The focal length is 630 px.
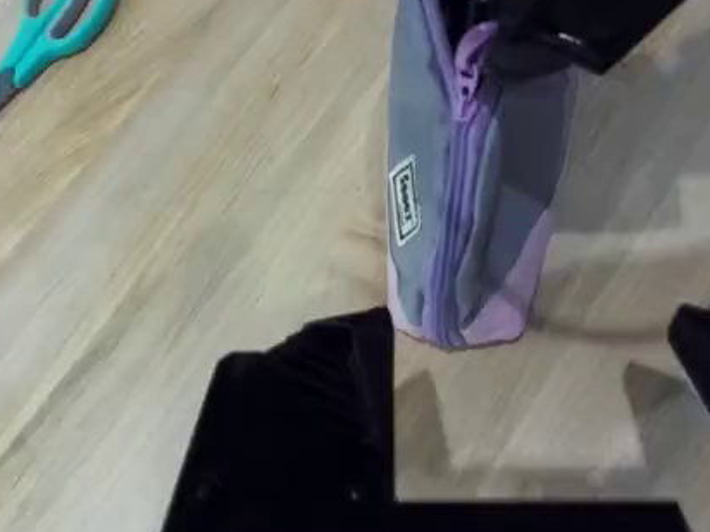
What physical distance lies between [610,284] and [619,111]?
0.338ft

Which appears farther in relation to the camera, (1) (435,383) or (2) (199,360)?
(2) (199,360)

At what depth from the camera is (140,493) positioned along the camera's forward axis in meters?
0.335

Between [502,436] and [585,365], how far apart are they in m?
0.053

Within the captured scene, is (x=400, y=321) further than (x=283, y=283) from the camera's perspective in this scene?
No

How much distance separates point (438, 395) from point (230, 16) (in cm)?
29.8

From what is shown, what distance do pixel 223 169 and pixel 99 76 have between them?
0.431 ft

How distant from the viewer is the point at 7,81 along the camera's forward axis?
0.457 m

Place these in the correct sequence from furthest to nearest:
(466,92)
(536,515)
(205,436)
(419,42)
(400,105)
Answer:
(400,105)
(419,42)
(466,92)
(205,436)
(536,515)

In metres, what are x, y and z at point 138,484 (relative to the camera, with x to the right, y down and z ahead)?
(-0.114, 0.116, 0.336)

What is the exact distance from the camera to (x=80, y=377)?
0.368 metres

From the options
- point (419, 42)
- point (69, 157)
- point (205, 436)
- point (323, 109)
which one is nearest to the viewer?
point (205, 436)

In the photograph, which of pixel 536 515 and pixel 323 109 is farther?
pixel 323 109

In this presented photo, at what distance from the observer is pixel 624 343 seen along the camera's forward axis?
300mm

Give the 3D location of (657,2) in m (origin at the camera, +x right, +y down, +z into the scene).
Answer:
(0.083, -0.072, 0.170)

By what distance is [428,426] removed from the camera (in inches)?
12.19

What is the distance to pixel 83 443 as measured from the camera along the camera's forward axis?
0.353 m

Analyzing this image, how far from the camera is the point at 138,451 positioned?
1.126 ft

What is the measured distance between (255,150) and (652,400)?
0.265 meters

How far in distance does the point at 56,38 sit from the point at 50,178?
10.9cm

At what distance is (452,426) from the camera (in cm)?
30.7

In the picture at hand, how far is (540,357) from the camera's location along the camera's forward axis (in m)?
0.308

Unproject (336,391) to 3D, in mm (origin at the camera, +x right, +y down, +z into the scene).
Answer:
(-4, 32, 159)
